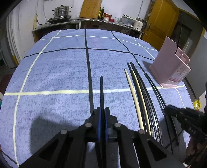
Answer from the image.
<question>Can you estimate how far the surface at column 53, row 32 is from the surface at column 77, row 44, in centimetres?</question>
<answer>27.4 centimetres</answer>
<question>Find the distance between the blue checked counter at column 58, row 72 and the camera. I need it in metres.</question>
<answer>0.154 metres</answer>
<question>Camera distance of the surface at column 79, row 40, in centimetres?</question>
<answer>26.8 centimetres</answer>
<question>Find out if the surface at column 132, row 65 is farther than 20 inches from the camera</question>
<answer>no</answer>
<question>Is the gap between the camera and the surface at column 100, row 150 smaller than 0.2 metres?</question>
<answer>yes</answer>
